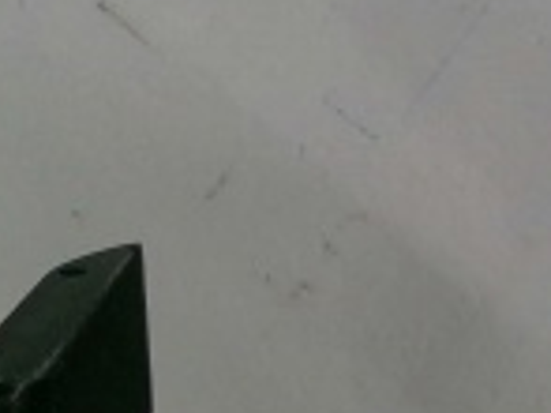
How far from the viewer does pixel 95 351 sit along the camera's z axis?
8.7cm

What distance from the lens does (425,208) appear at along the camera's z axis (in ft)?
0.537

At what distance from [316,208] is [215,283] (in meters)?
0.026

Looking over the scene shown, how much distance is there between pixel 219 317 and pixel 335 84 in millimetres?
53

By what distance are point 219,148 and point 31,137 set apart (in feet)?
0.132

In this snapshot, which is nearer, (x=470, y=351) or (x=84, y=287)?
(x=84, y=287)

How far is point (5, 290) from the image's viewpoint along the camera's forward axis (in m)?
0.175

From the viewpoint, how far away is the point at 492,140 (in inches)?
6.40

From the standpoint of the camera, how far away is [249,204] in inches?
6.64

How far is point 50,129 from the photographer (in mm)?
175

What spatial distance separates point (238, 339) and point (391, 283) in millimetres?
34

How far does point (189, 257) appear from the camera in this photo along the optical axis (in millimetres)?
170

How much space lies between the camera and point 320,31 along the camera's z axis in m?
0.168

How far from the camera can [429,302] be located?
0.163m

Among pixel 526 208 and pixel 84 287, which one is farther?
pixel 526 208

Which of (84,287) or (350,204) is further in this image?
(350,204)

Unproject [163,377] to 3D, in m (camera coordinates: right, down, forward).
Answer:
(-0.023, 0.036, 0.169)

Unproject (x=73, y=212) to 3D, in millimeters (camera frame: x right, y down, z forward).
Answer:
(-42, 1, 174)

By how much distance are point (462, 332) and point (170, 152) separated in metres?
0.070

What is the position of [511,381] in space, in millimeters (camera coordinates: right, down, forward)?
(48, 35, 160)

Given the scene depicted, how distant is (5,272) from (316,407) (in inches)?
2.82
